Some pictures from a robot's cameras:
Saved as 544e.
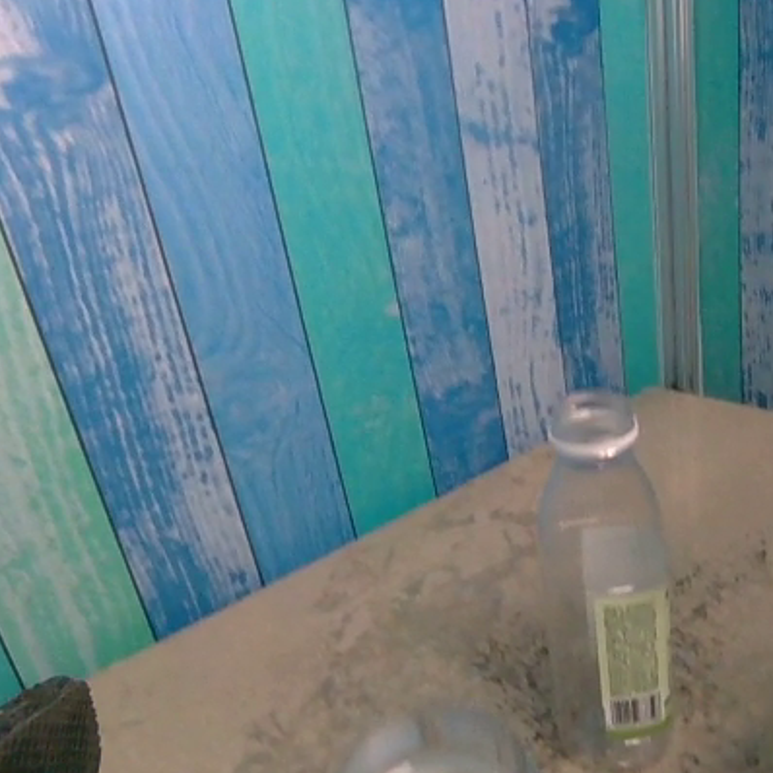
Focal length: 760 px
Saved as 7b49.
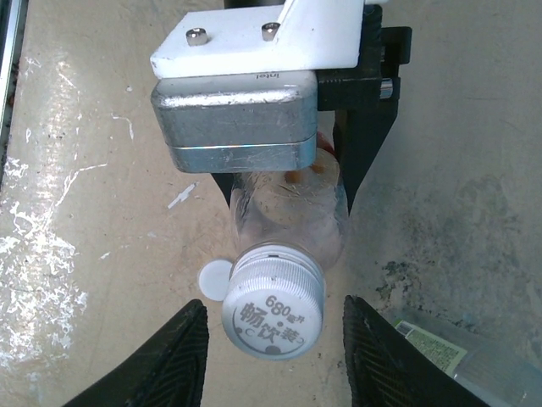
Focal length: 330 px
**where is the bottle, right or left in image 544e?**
right

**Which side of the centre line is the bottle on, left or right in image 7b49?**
right

